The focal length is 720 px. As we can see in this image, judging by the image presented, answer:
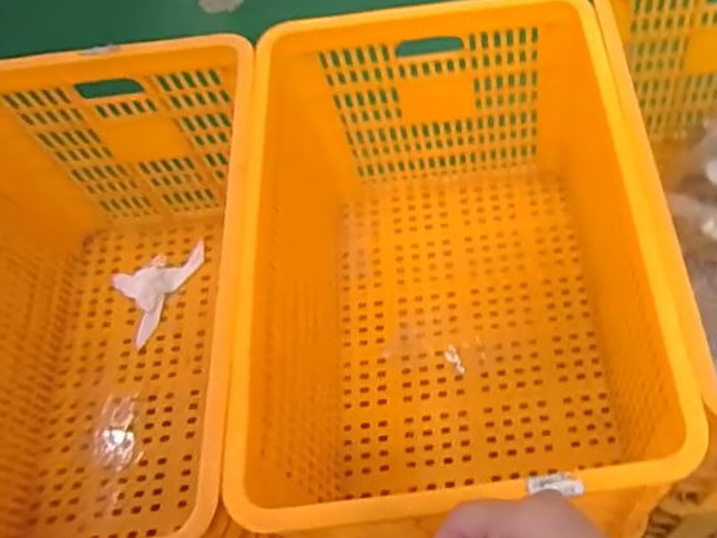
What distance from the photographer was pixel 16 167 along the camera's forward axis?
3.640ft

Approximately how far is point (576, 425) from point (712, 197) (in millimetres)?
359

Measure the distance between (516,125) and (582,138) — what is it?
0.347ft

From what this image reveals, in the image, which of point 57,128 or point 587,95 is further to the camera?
point 57,128

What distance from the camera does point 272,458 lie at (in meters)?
0.762

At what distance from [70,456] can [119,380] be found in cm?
11.5

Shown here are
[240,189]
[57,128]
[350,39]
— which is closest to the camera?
[240,189]

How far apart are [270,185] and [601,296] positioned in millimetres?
507

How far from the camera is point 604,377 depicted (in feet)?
3.229

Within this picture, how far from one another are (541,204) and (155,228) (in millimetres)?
635

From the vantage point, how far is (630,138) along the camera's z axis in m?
0.720

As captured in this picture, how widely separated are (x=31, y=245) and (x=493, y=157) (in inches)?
27.40

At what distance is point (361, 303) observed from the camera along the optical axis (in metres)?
1.133

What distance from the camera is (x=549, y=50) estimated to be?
36.44 inches

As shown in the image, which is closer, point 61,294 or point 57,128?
point 57,128

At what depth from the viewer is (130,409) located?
1115mm

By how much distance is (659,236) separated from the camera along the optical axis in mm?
672

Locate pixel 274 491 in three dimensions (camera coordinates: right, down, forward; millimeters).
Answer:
(-68, 201, 698)

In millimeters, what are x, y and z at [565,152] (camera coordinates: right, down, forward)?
(331, -184, 1085)

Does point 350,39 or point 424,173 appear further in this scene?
point 424,173

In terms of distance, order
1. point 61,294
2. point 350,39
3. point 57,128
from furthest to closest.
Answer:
1. point 61,294
2. point 57,128
3. point 350,39

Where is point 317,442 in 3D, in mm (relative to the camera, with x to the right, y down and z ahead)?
(-39, 205, 901)

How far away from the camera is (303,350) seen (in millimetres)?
897
